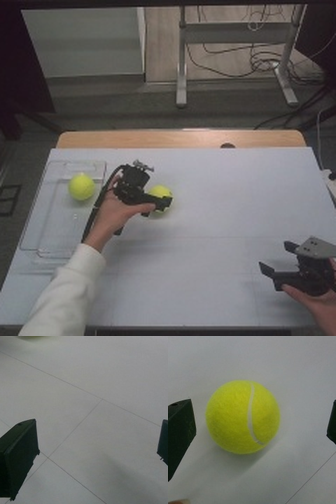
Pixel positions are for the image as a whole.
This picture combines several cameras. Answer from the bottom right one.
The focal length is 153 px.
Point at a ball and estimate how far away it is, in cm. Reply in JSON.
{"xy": [243, 416], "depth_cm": 10.9}
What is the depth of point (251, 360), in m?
0.201
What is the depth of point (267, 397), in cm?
12.0
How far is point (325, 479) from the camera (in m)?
0.167
